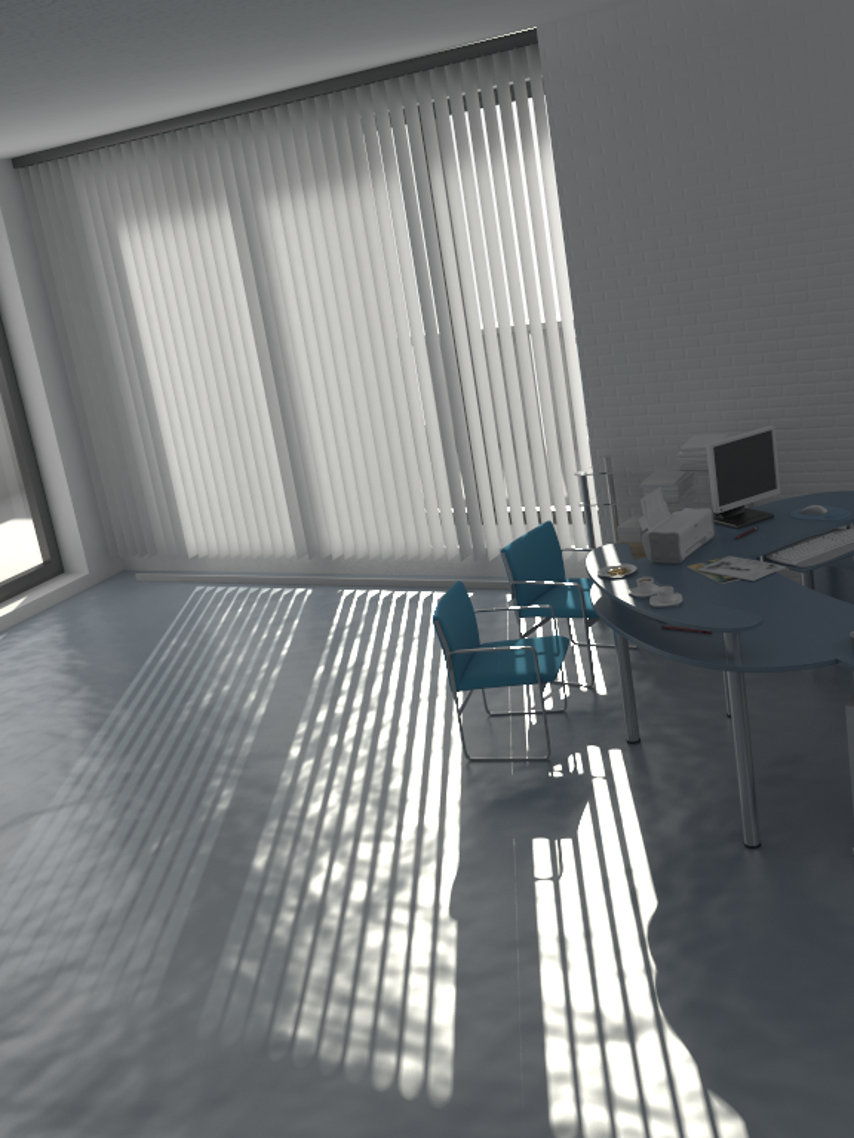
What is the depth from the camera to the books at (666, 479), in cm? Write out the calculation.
Edges: (641, 482), (691, 474)
Real span parallel to the image plane ~ 27.4 cm
Span in pixels = sqrt((691 - 641)**2 + (482 - 474)**2) = 51 px
Focal length ~ 1310 px
Depth = focal length * real span / span in pixels = 1310 * 27.4 / 51 = 703.8 cm
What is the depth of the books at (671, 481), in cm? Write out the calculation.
Edges: (643, 481), (694, 479)
Real span parallel to the image plane ~ 28.2 cm
Span in pixels = sqrt((694 - 643)**2 + (481 - 479)**2) = 51 px
Depth = focal length * real span / span in pixels = 1310 * 28.2 / 51 = 724.4 cm
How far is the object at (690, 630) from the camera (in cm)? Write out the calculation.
Edges: (661, 626), (712, 634)
Real span parallel to the image plane ~ 19.5 cm
Span in pixels = sqrt((712 - 661)**2 + (634 - 626)**2) = 52 px
Depth = focal length * real span / span in pixels = 1310 * 19.5 / 52 = 491.2 cm
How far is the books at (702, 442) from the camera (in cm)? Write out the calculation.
Edges: (682, 444), (730, 437)
Real span parallel to the image plane ~ 25.5 cm
Span in pixels = sqrt((730 - 682)**2 + (444 - 437)**2) = 49 px
Depth = focal length * real span / span in pixels = 1310 * 25.5 / 49 = 681.7 cm
